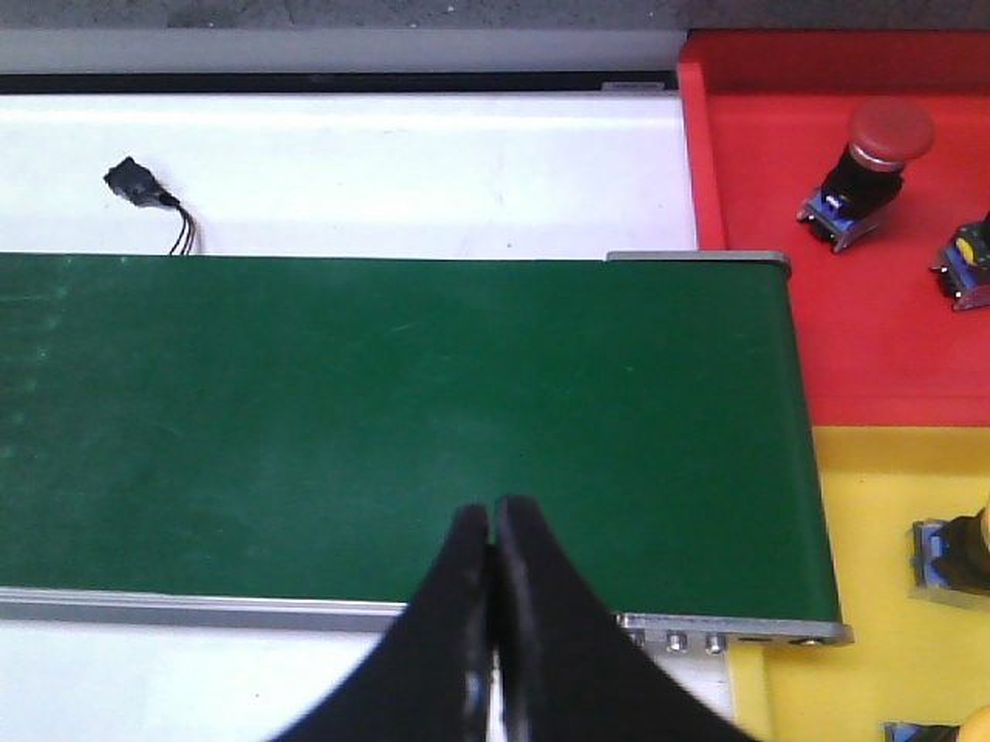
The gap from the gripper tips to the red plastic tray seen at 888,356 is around 31 centimeters.
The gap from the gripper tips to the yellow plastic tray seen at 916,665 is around 27 centimeters.
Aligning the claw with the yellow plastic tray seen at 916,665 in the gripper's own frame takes 17 centimeters right and 15 centimeters down.
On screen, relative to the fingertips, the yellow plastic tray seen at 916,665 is lower.
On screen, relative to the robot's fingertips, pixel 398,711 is lower.
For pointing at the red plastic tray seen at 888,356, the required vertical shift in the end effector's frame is down.
